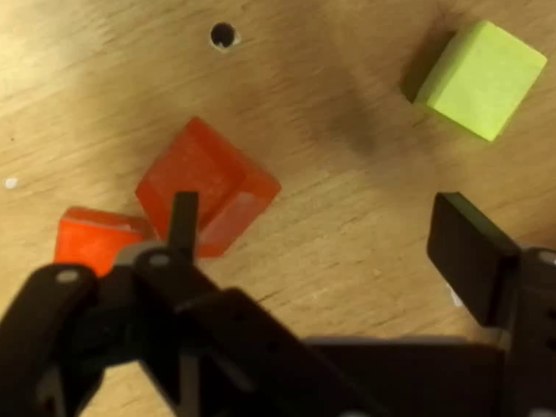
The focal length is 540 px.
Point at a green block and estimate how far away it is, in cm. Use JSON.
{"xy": [489, 66], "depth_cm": 18.3}
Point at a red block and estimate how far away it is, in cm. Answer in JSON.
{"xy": [203, 166], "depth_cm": 18.7}
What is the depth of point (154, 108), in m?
0.209
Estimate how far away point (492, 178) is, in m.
0.223
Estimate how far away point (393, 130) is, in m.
0.216
